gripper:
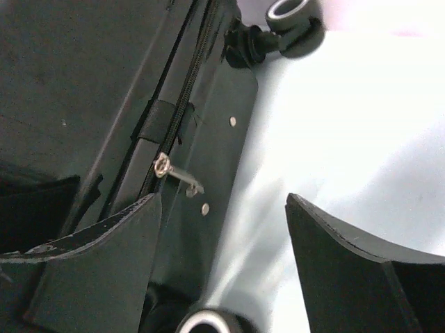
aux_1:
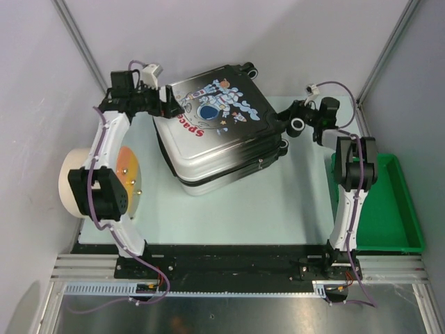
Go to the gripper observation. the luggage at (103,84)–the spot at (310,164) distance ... 0.183 m
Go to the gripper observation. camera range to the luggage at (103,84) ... 0.169 m
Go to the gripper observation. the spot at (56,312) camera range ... 0.063 m
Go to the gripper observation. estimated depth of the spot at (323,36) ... 0.312 m
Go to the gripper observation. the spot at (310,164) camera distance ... 0.254 m
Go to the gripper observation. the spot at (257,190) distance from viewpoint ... 0.271 m
